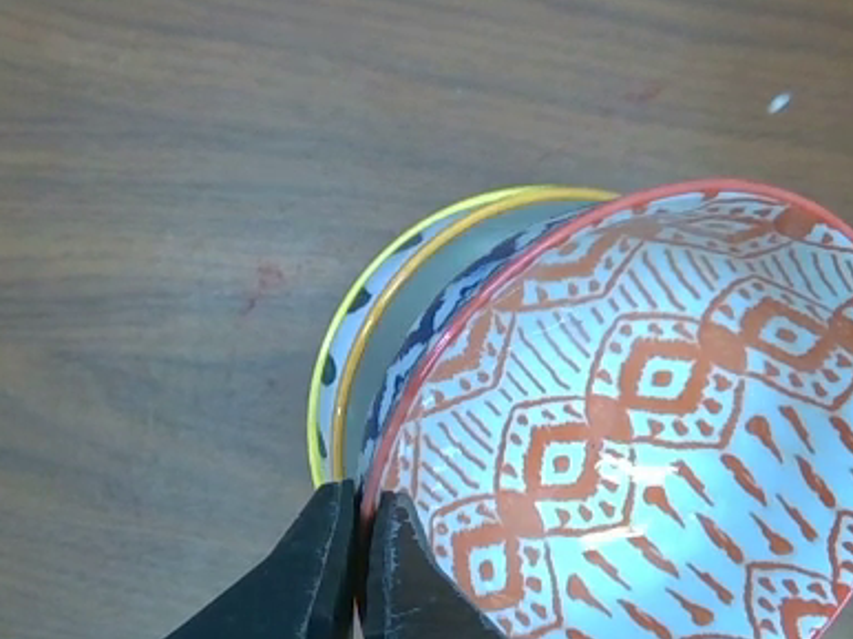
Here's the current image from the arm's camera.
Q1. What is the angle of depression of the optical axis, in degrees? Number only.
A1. 86

